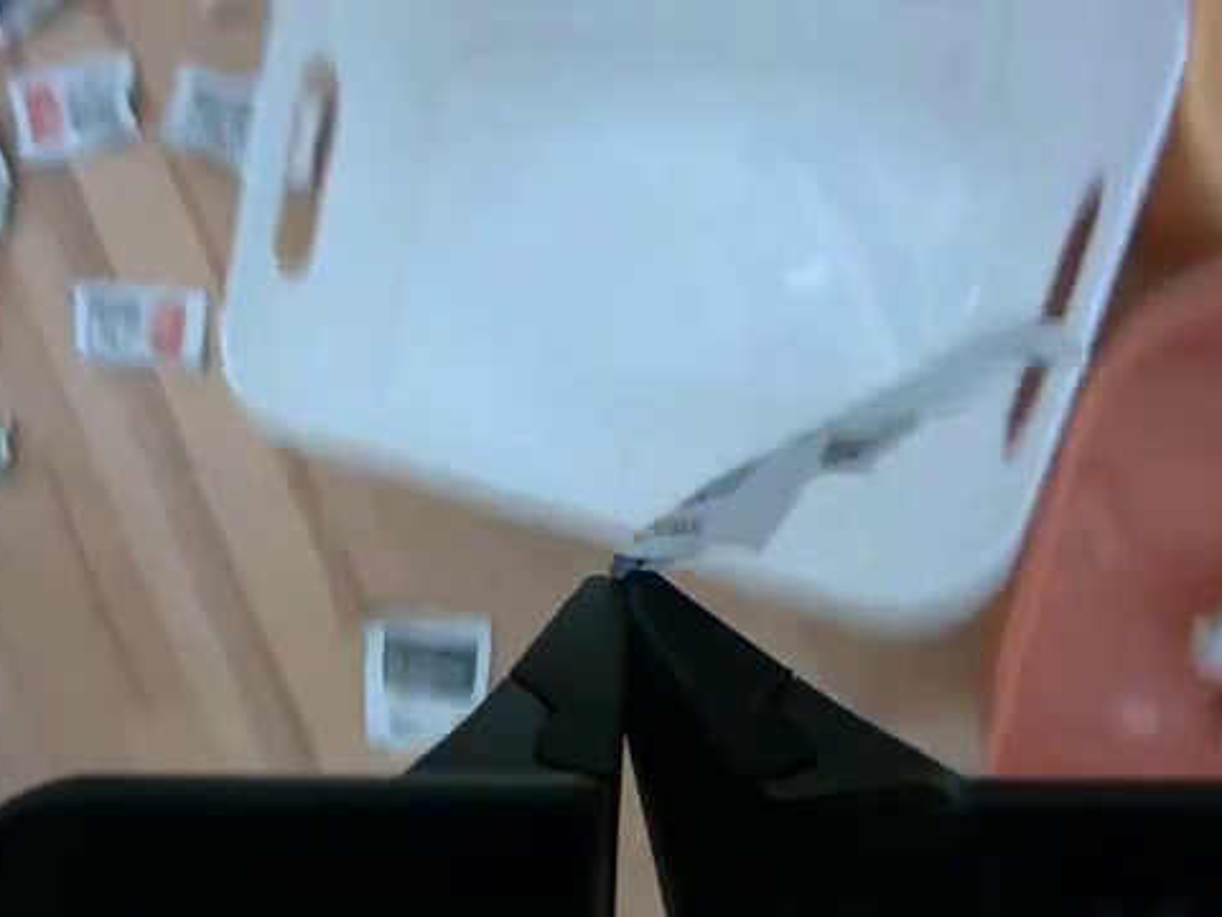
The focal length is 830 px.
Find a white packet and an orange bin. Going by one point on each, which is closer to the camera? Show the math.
White packet: at (70, 100), depth ≈ 32.8 cm
Orange bin: at (1220, 368), depth ≈ 20.7 cm
Compare the depths: 20.7 < 32.8
Answer: orange bin
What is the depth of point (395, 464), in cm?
29.3
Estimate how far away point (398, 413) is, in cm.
29.2
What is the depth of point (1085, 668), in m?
0.224
